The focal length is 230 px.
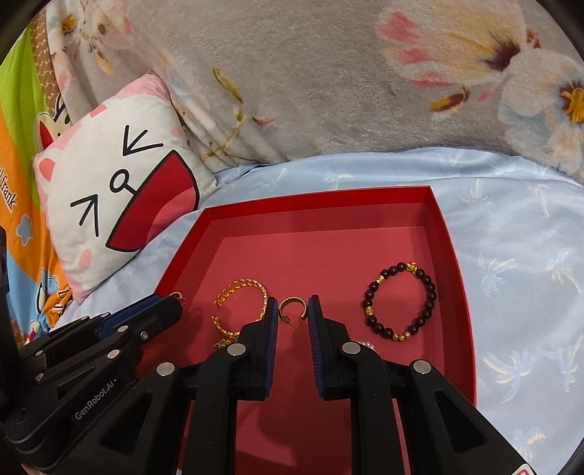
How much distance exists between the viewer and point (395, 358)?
13.5cm

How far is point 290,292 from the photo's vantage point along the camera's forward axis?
0.202m

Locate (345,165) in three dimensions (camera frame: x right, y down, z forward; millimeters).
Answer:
(69, -93, 286)

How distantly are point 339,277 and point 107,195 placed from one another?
1.156ft

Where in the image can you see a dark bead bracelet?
(400, 299)

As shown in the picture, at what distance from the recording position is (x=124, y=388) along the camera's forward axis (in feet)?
0.208

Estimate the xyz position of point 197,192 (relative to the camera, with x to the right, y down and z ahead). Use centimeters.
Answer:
(-15.7, -7.6, 35.8)

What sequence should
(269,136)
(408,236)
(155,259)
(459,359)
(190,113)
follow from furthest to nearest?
(190,113) > (269,136) > (155,259) > (408,236) > (459,359)

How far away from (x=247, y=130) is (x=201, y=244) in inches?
8.19

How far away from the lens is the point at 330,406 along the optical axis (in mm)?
125

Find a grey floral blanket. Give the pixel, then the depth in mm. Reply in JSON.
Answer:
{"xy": [329, 71], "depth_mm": 221}

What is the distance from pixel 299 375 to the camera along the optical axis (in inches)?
5.81

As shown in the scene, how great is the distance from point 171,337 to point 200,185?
25.7 centimetres

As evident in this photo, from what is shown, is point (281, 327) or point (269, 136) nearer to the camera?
point (281, 327)

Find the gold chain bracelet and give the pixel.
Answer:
(241, 290)

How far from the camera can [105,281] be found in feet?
1.042

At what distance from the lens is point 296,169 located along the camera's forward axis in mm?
321

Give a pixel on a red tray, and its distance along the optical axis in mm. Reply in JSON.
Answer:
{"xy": [439, 228], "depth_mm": 153}

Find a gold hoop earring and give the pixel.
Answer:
[292, 305]

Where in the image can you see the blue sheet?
[516,258]

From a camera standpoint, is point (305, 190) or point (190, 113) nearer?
point (305, 190)

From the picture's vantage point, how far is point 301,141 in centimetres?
32.6

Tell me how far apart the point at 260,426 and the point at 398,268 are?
167 millimetres
